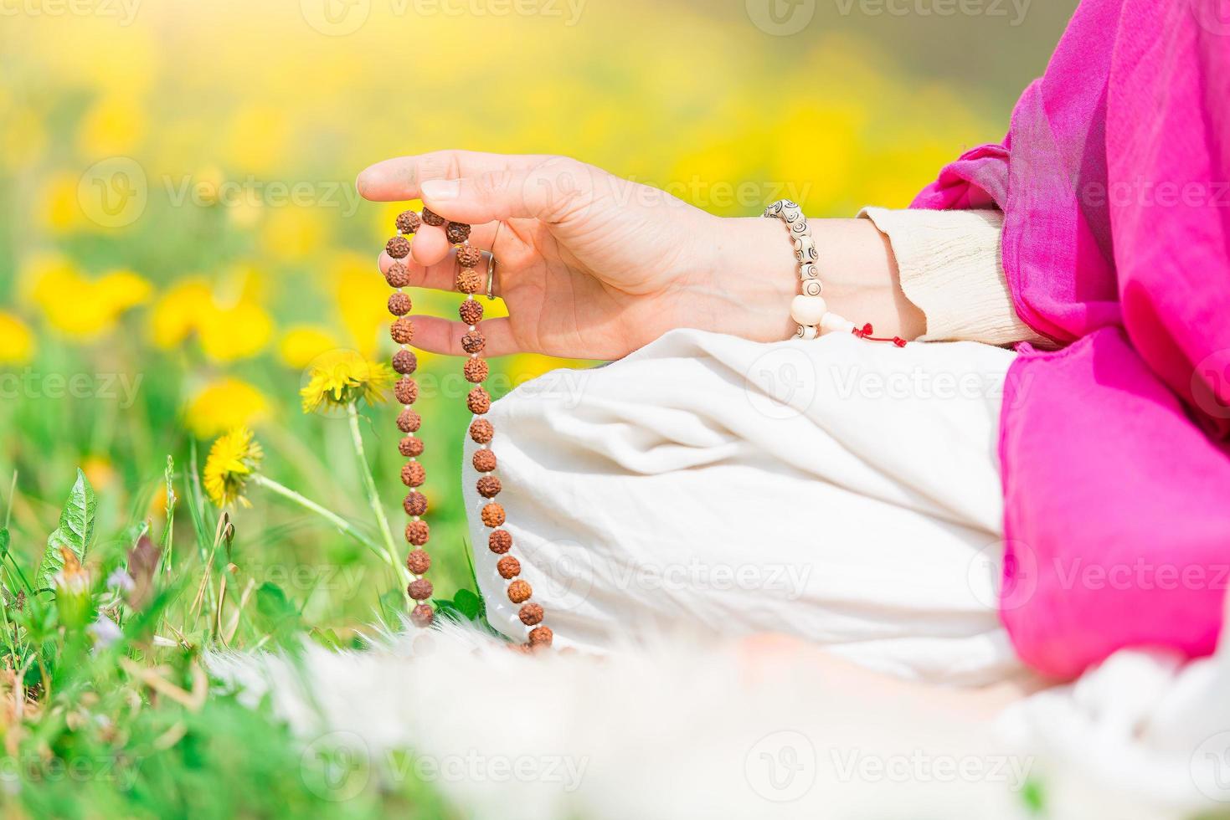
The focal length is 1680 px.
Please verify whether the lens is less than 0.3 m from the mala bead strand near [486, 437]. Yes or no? no
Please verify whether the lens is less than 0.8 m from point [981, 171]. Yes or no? yes
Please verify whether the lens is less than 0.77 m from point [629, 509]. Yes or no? yes
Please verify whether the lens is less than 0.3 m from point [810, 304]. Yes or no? no
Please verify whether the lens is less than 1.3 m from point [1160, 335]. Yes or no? yes
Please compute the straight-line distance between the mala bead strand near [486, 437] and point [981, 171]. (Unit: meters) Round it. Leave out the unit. 0.23
